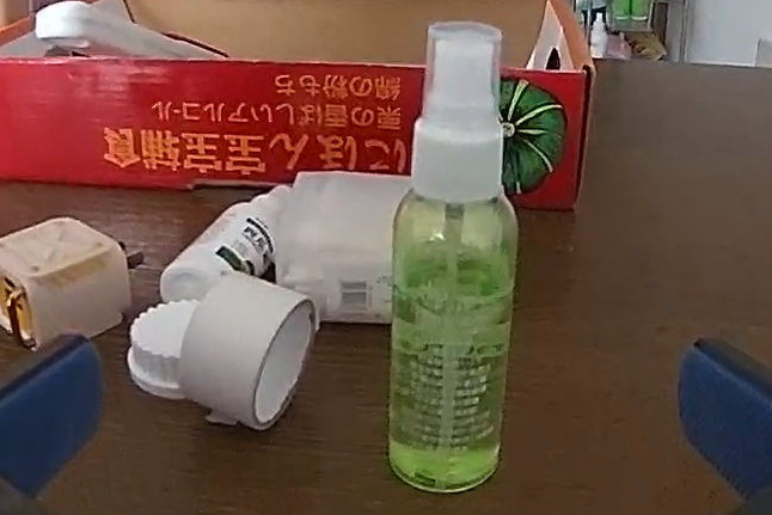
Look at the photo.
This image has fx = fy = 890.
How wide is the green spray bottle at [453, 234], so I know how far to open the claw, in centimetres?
around 3 cm
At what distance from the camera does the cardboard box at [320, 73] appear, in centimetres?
around 41 cm
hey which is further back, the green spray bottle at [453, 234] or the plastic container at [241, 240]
the plastic container
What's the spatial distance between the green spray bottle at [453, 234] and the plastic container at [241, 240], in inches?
around 5 in
